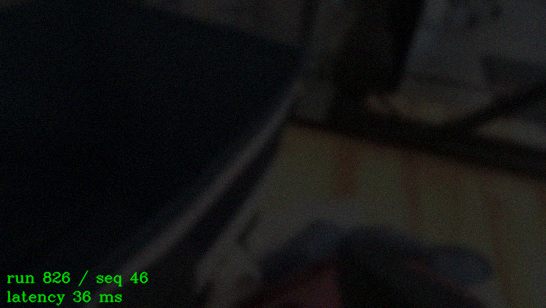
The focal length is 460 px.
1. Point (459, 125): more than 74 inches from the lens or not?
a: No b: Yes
a: No
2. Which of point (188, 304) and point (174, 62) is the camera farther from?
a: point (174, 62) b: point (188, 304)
a: point (174, 62)
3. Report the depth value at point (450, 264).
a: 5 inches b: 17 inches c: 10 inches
b: 17 inches
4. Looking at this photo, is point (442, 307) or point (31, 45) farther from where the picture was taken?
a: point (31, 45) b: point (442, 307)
a: point (31, 45)
